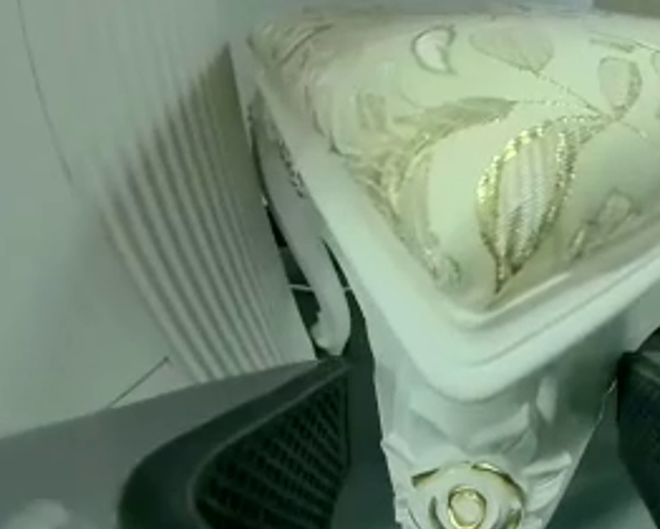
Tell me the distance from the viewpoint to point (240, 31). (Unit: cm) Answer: 51.9 cm
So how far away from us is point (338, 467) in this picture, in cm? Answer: 9.8 cm
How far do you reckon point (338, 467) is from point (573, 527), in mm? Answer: 376 mm
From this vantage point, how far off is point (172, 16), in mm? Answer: 195 mm
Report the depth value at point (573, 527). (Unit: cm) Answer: 30.8 cm
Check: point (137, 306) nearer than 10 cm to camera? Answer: no
